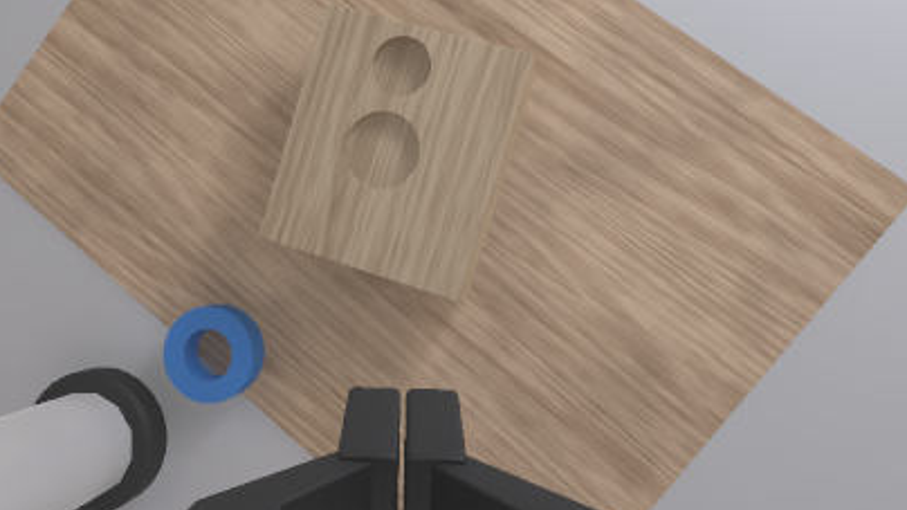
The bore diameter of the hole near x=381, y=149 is 4.3 cm.
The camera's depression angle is 83°.
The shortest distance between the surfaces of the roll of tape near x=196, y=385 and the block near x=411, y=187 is 5.5 cm.
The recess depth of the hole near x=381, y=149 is 0.7 cm.
